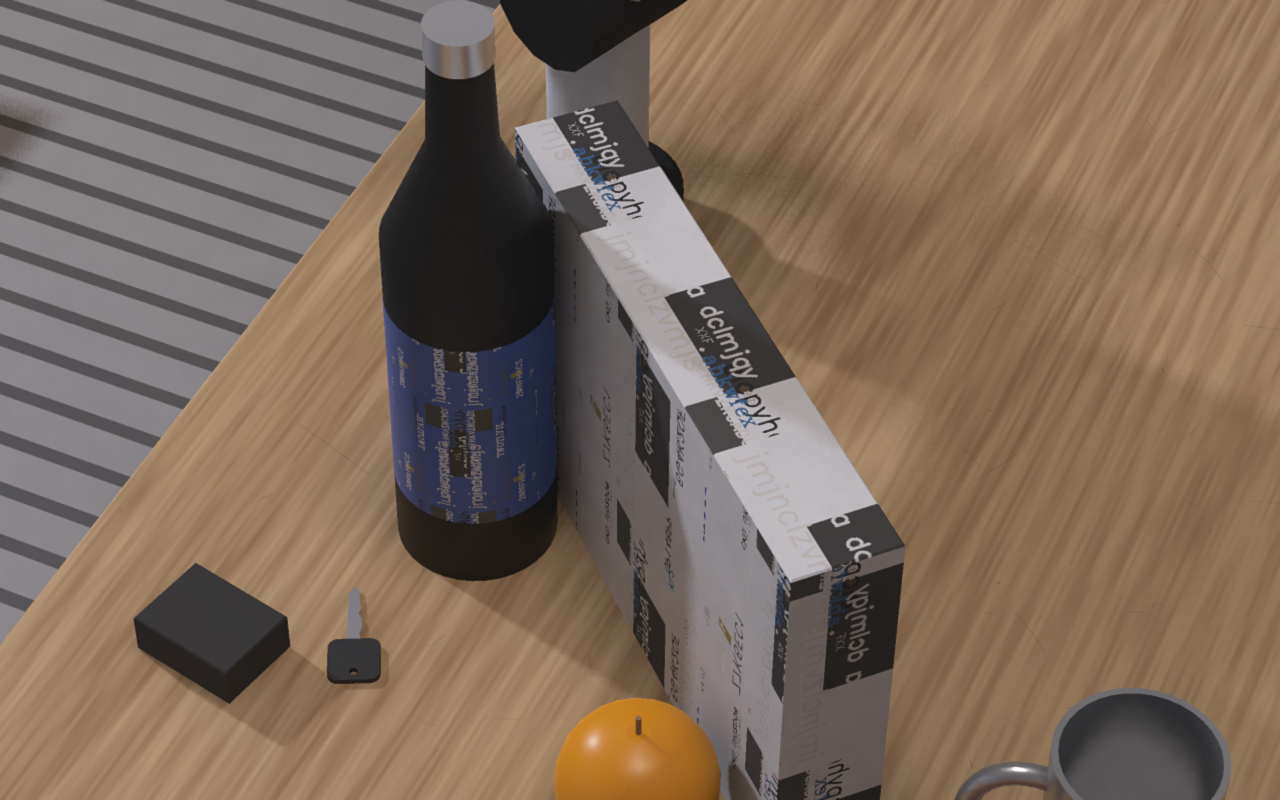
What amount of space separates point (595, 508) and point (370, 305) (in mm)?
214

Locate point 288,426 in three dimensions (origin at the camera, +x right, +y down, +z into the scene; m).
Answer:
(-0.171, 0.013, 1.571)

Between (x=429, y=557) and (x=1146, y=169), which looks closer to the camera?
(x=429, y=557)

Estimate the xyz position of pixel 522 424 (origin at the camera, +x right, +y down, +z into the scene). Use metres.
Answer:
(-0.052, 0.011, 1.439)

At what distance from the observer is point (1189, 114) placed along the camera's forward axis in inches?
68.57

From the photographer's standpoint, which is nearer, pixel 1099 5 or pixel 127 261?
pixel 1099 5

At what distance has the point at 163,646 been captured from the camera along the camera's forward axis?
4.771ft

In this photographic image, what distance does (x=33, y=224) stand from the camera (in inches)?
114.93

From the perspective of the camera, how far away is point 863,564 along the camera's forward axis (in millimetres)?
1254

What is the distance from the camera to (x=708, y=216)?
5.514 ft

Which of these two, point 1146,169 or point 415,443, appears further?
point 1146,169

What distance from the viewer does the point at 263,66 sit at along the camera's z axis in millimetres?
3079

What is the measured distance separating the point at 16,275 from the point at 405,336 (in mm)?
1539

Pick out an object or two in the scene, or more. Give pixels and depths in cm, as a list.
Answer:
- block [212,632]: 145.0 cm
- box [711,480]: 130.2 cm

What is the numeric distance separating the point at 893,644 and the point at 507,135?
1.704ft

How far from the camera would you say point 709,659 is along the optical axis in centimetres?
137.5

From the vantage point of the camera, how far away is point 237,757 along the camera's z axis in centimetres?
142.8

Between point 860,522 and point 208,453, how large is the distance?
0.42 m
